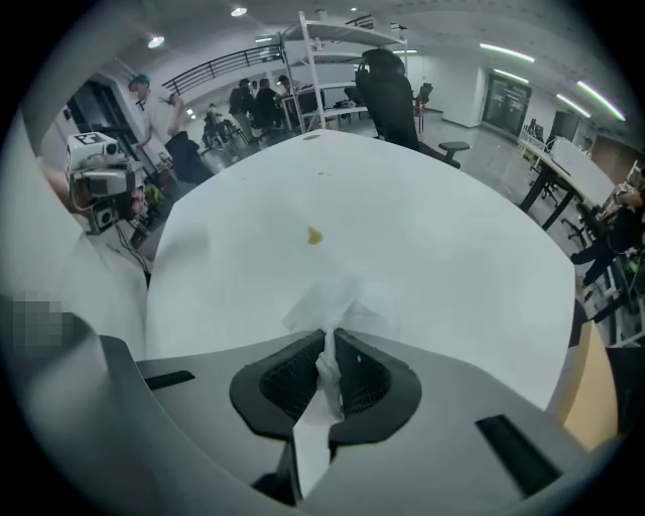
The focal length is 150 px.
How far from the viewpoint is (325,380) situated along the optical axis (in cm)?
9.7

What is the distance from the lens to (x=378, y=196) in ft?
0.64

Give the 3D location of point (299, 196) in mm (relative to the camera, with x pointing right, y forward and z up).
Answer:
(-46, 224, 93)

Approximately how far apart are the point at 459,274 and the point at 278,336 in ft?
0.58

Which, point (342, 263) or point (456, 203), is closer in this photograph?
point (342, 263)

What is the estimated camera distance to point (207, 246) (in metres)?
0.20

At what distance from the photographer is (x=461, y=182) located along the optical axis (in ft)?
0.63

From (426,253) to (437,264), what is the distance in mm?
15

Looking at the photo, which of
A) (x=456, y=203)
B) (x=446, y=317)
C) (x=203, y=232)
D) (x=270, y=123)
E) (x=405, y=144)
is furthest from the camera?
(x=270, y=123)

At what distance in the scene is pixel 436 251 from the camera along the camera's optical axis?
13.5 centimetres

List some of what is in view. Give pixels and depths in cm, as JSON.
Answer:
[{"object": "white worktop", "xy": [433, 242], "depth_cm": 14.1}, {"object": "white tissue", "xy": [325, 301], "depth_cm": 13.2}]

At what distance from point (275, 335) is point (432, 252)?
0.17 metres

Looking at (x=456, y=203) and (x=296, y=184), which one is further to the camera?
(x=296, y=184)

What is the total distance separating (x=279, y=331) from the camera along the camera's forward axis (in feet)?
0.40

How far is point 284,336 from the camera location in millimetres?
125

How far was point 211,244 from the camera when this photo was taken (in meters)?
0.20

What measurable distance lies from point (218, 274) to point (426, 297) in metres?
0.23

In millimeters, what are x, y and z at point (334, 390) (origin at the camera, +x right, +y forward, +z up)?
(4, 96, -105)
